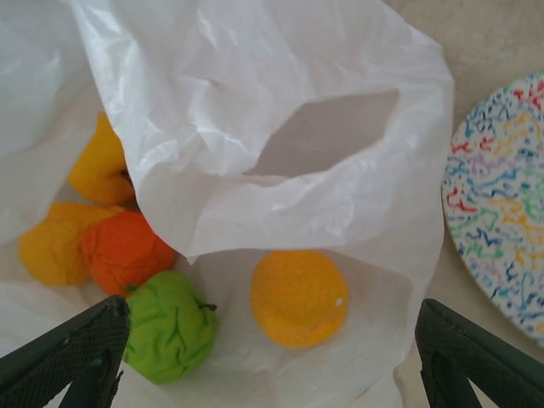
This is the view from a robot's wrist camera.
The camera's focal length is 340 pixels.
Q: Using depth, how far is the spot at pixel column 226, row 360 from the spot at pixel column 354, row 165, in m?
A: Straight line: 0.182 metres.
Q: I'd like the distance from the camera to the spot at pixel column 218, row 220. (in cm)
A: About 15.1 centimetres from the camera.
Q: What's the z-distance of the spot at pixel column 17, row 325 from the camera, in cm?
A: Close to 28.9 centimetres.
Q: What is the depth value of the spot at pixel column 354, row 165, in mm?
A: Around 140 millimetres.
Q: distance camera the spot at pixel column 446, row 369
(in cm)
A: Estimated at 8.3 centimetres.
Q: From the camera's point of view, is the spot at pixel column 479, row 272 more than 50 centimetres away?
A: no
